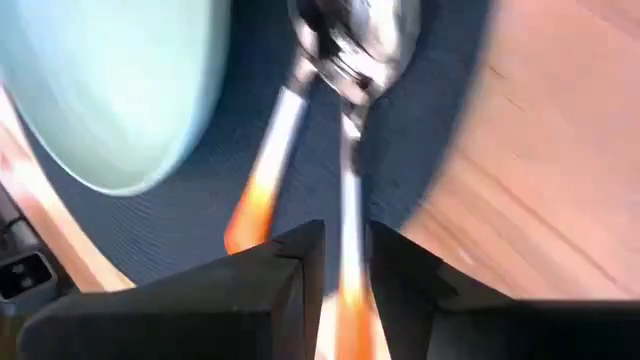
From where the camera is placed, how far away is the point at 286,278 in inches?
2.43

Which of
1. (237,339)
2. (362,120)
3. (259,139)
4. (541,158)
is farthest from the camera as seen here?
(259,139)

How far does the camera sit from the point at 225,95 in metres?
0.157

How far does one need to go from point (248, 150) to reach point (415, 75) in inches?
3.38

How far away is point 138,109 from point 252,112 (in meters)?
0.081

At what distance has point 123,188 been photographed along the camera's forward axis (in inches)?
7.08

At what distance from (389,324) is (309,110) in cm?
8.7

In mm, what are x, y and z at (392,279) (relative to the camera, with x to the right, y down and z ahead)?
(18, 24, 79)

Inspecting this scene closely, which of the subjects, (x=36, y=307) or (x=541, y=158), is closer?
(x=541, y=158)

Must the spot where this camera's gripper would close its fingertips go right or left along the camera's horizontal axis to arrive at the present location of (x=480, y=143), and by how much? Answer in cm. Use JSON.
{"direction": "right", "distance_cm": 4.4}

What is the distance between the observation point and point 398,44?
10.8 centimetres

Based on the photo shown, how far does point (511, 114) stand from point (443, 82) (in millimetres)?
24

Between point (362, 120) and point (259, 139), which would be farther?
point (259, 139)

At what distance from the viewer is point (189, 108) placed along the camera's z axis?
16.7 centimetres

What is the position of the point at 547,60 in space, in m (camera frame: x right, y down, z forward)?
(0.067, -0.035, 0.094)

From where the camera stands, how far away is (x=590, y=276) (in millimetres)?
104

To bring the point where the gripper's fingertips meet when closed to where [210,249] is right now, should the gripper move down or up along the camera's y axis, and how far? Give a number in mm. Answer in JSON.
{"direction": "down", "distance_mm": 25}

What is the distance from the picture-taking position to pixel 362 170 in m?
0.133

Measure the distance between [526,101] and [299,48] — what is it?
8.3 cm

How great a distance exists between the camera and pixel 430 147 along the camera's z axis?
117mm

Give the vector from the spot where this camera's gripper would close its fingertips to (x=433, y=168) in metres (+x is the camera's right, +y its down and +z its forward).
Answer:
(0.031, -0.023, 0.009)

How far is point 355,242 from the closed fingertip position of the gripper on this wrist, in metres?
0.028

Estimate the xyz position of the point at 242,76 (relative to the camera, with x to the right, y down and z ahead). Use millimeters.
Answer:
(-35, -48, 149)

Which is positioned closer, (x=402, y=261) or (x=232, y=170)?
(x=402, y=261)

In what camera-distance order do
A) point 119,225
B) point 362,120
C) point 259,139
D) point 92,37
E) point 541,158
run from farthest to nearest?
1. point 119,225
2. point 92,37
3. point 259,139
4. point 362,120
5. point 541,158

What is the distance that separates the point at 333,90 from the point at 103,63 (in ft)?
0.509

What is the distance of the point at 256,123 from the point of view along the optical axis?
0.152 meters
